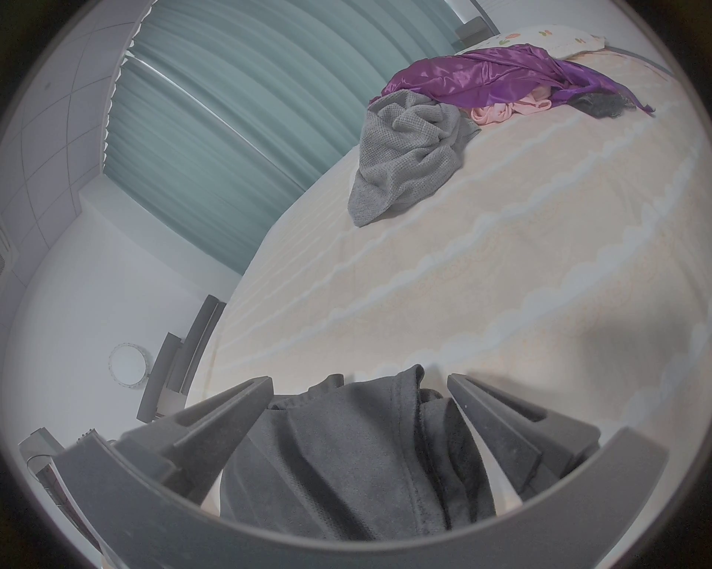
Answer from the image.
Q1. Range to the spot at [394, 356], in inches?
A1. 5.3 inches

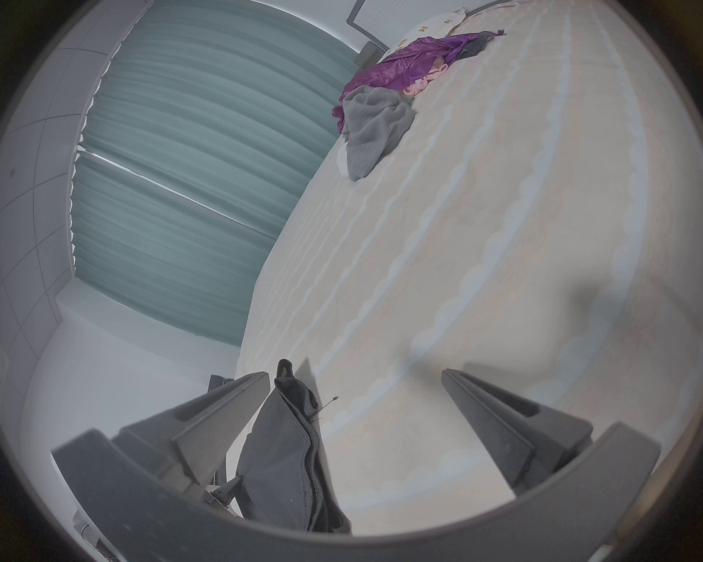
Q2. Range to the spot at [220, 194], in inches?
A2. 49.3 inches

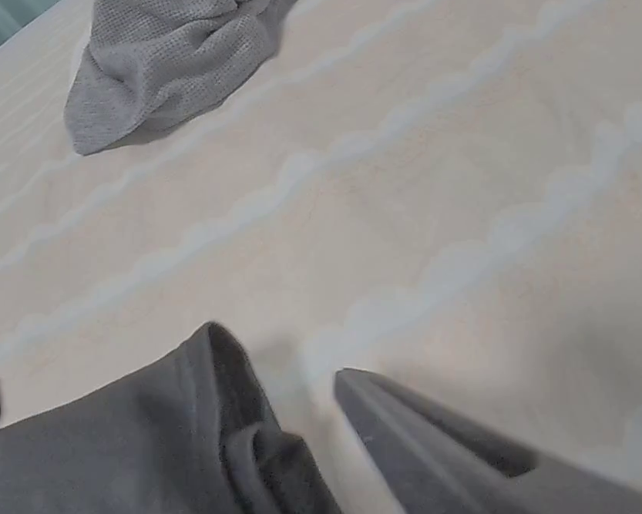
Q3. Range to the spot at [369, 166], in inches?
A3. 7.1 inches

